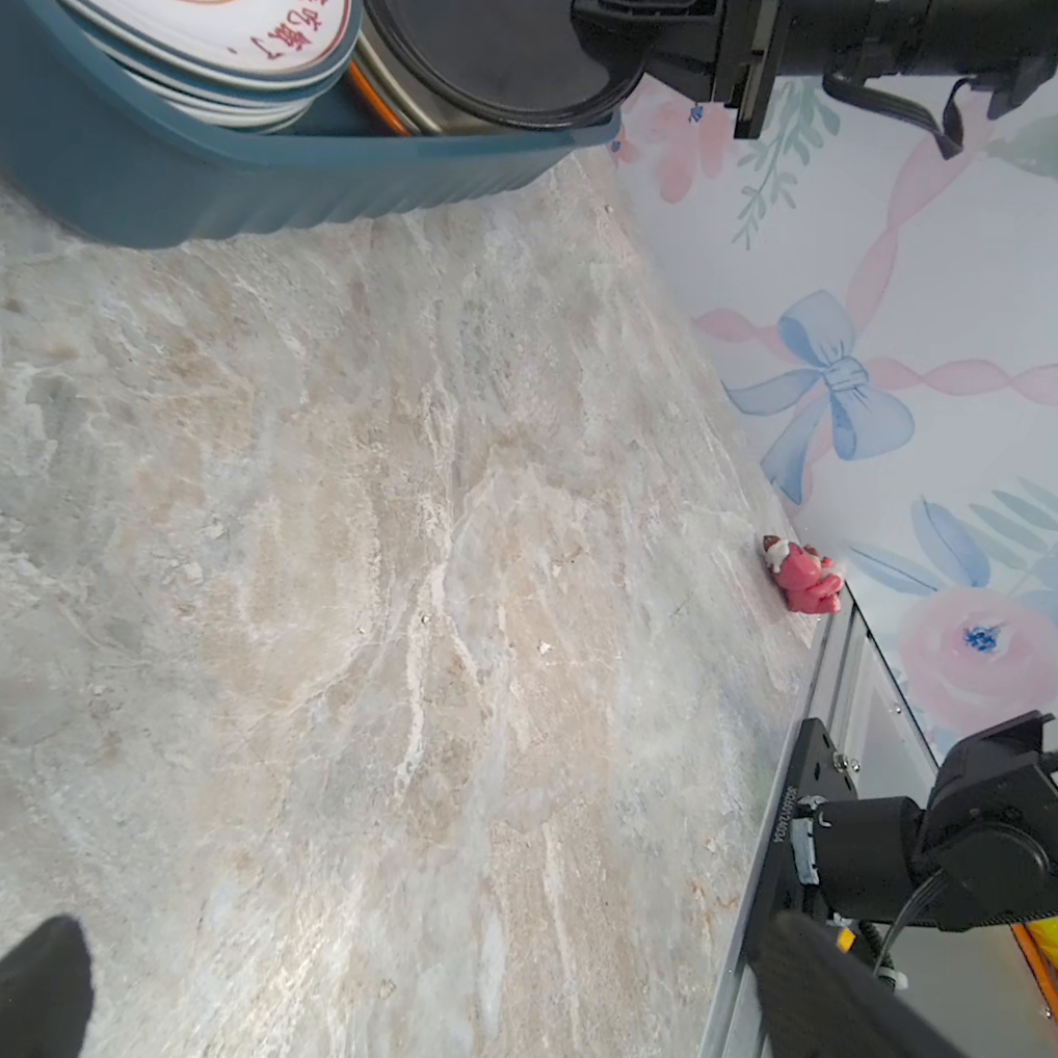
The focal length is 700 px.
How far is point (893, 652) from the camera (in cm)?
66.5
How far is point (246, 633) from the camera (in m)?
0.23
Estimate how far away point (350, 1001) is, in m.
0.21
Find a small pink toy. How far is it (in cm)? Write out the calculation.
Pixel: (802, 576)
Edges: (783, 537), (827, 614)
Apparent size = sqrt((827 - 783)^2 + (614 - 537)^2) = 89 px
Actual size: about 6.5 cm
Depth = focal length * actual size / apparent size = 700 * 6.5 / 89 = 51.1 cm
